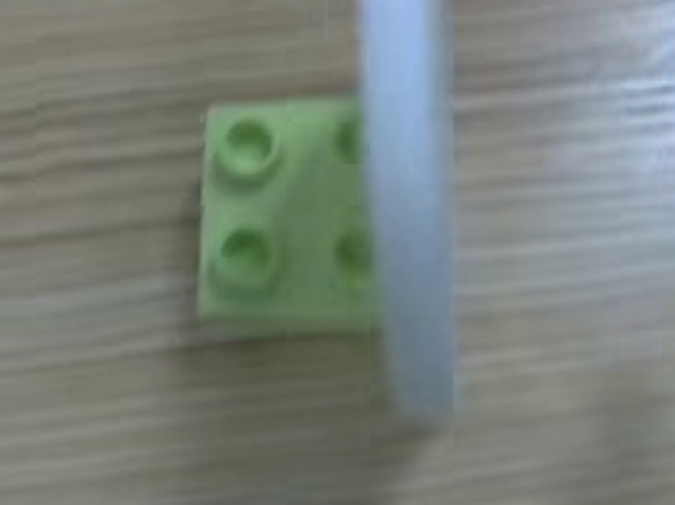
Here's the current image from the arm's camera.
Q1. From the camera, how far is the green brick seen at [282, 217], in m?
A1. About 0.159 m.

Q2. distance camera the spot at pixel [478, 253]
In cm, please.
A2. Looks like 17.4 cm.

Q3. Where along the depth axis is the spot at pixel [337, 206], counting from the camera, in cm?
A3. Around 15.9 cm.

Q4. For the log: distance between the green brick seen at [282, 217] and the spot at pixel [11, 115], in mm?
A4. They're about 62 mm apart.

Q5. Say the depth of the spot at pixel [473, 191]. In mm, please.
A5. It's roughly 176 mm from the lens.

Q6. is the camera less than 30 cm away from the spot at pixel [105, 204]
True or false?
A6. true

